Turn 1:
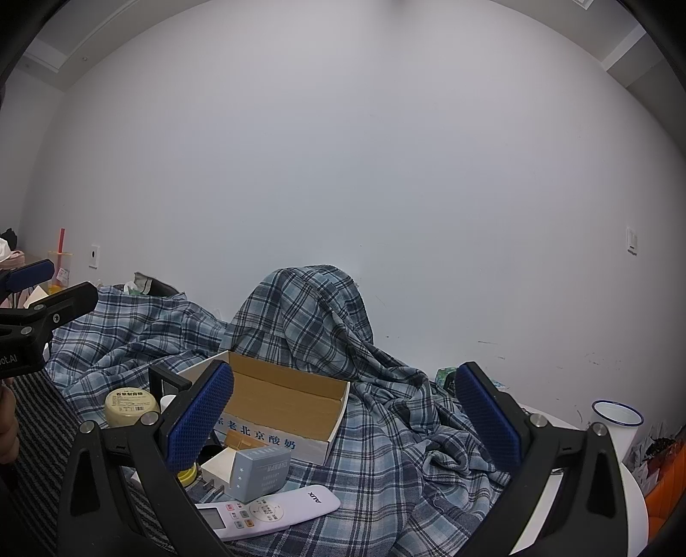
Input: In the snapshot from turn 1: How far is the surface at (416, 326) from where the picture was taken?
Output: 619 mm
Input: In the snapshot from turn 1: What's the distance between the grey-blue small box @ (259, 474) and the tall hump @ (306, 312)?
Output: 328 mm
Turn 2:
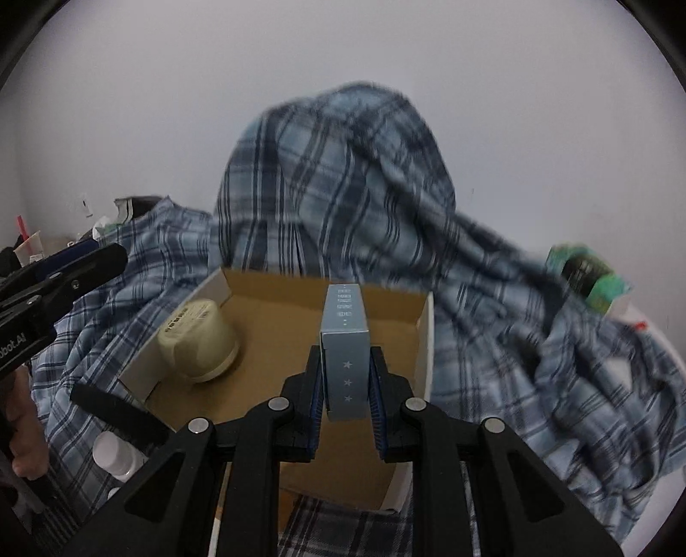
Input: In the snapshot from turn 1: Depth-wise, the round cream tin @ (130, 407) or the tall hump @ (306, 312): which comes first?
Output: The round cream tin
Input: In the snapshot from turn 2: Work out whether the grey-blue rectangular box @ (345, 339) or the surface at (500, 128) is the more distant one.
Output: The surface at (500, 128)
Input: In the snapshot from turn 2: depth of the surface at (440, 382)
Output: 201 mm
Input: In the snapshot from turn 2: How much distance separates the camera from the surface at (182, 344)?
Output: 184 mm
